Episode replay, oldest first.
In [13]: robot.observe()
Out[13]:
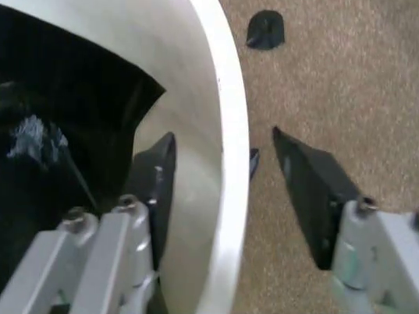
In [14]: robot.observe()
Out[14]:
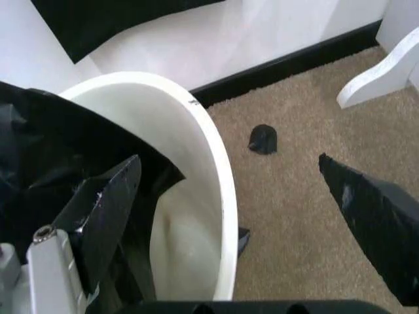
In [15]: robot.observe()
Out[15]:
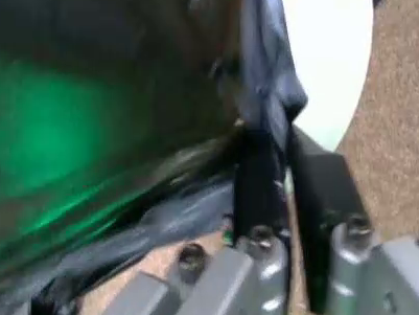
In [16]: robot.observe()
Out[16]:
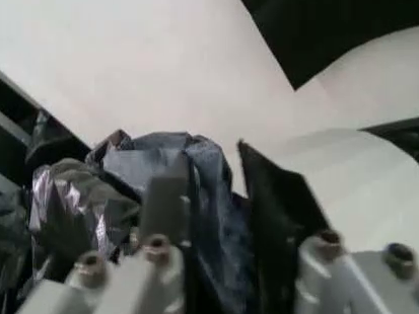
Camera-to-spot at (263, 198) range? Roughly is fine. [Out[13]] 14 in
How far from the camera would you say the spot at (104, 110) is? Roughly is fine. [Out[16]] 28 in
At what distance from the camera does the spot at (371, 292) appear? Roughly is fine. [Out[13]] 3 in
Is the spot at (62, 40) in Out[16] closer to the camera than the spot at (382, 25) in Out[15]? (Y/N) N
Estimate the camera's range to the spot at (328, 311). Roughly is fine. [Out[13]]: 12 in
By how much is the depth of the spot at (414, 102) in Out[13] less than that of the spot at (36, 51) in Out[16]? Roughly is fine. 11 in
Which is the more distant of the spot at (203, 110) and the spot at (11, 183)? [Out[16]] The spot at (11, 183)
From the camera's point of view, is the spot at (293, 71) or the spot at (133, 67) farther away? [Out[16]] The spot at (133, 67)
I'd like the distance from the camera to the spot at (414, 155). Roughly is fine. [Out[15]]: 13 in
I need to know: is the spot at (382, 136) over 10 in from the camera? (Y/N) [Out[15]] Y
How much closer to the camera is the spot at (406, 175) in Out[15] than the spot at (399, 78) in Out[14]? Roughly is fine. 4 in
